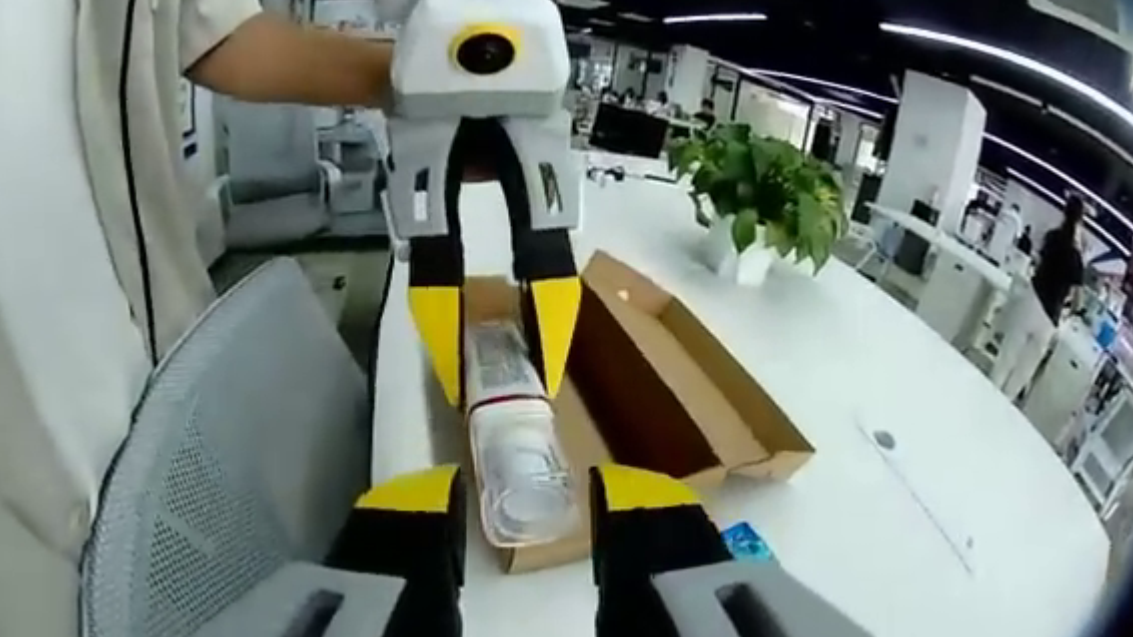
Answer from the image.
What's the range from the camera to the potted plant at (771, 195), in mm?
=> Maybe 624mm.
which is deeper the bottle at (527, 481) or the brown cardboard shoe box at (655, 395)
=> My answer is the brown cardboard shoe box.
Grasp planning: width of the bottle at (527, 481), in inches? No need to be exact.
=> roughly 1in
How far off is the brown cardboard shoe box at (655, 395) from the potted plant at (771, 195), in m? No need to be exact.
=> Around 0.49m.
